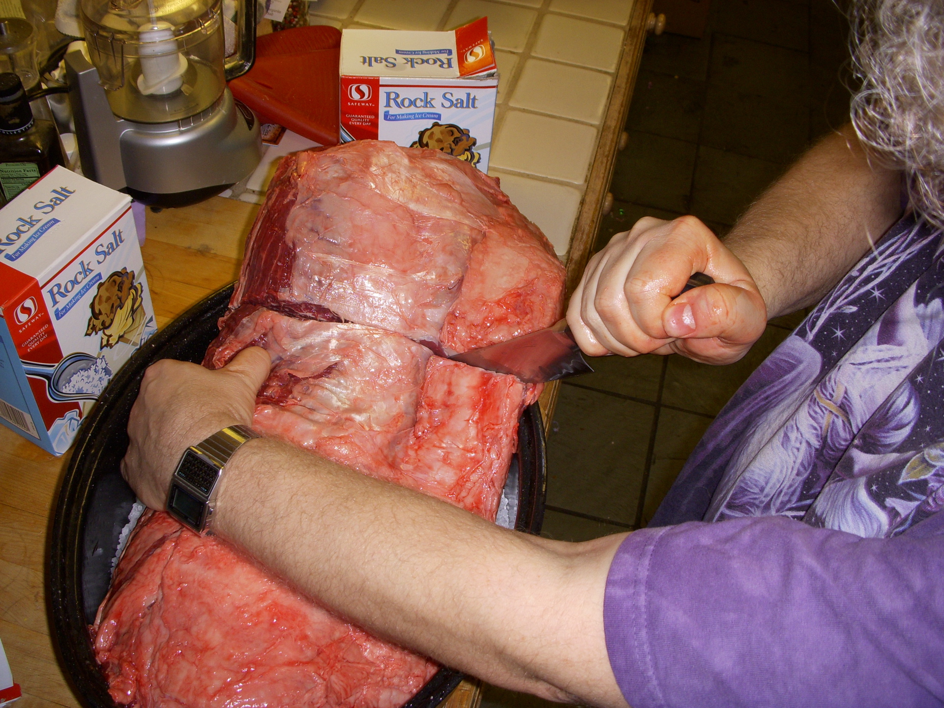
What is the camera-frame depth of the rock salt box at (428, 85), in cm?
100.8
